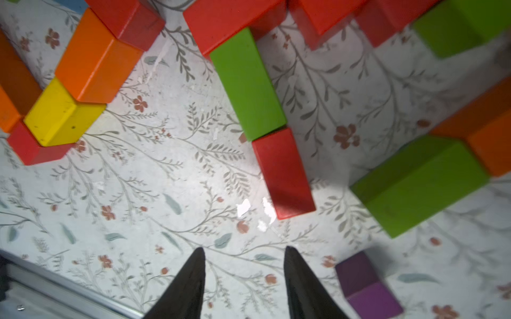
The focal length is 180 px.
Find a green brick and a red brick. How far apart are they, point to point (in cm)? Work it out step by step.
Green brick: pixel (248, 85), depth ≈ 11.5 cm
Red brick: pixel (284, 172), depth ≈ 12.4 cm
Gap across the image ≈ 5.8 cm
Depth gap = 12.4 − 11.5 = 0.9 cm
Straight-line distance = √(gap across the image² + depth gap²) = √(5.8² + 0.9²) = 5.9 cm
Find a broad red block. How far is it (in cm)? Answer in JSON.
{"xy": [229, 21], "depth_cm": 11.0}
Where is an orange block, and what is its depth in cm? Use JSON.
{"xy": [96, 57], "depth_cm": 13.2}
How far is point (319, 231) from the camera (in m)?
0.156
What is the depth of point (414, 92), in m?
0.123
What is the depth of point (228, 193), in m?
0.166
